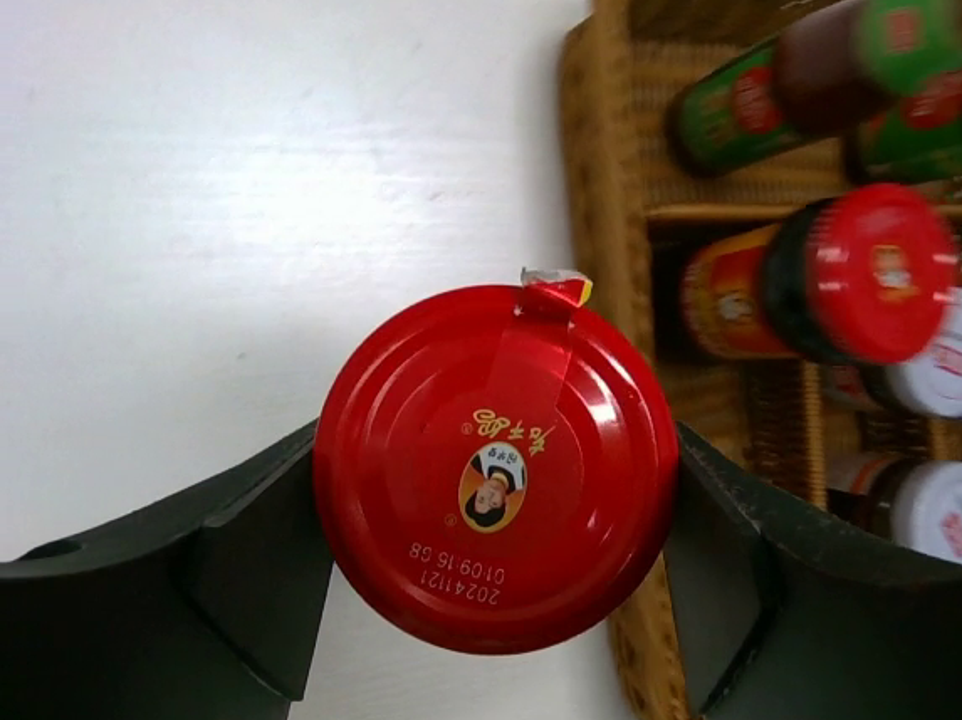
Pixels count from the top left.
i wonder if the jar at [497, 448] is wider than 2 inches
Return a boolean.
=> true
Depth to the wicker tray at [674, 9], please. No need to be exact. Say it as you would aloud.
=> thirteen inches
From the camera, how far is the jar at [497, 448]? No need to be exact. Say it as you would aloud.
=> four inches
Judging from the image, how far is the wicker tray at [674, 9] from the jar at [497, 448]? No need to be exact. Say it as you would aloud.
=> twelve inches
